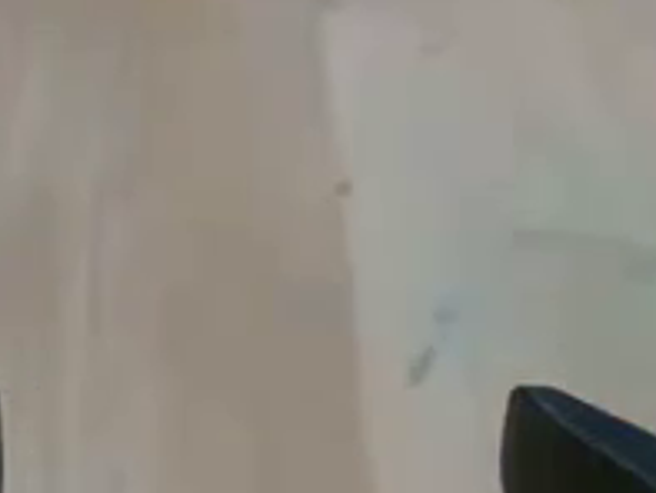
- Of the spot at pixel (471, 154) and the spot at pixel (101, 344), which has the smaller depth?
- the spot at pixel (101, 344)
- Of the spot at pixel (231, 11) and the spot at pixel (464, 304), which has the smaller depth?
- the spot at pixel (464, 304)
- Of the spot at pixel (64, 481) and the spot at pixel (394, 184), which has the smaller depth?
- the spot at pixel (64, 481)
